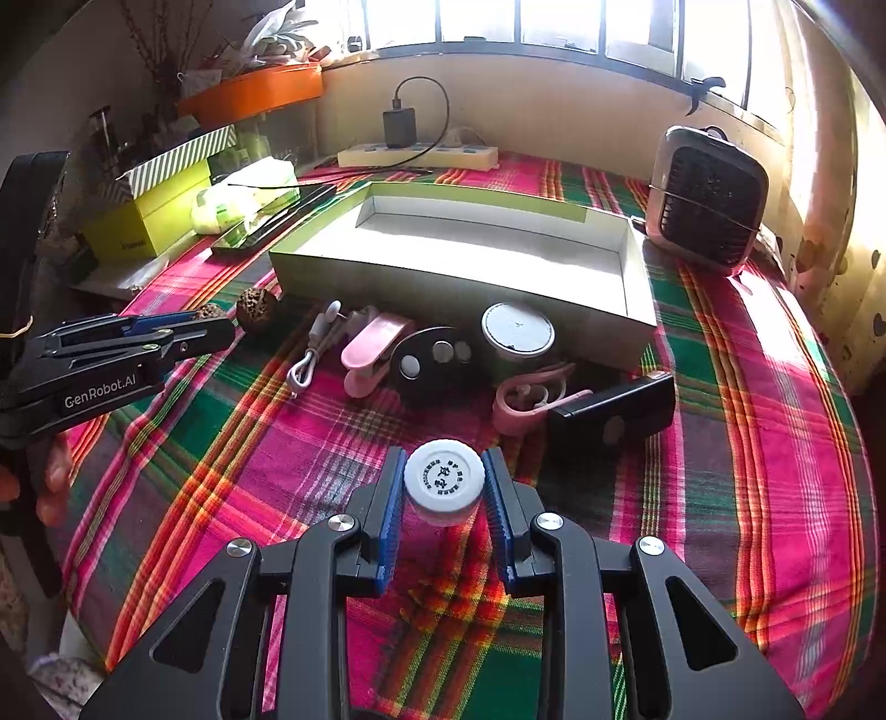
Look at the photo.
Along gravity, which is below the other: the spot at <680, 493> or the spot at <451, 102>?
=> spot at <680, 493>
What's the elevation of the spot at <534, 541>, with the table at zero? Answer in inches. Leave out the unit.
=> 1.9
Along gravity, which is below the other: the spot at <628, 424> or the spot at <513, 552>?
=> spot at <628, 424>
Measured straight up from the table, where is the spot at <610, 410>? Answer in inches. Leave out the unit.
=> 1.0
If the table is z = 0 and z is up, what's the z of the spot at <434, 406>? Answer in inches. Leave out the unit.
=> 0.0
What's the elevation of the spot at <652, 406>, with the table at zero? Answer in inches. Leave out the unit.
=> 0.8
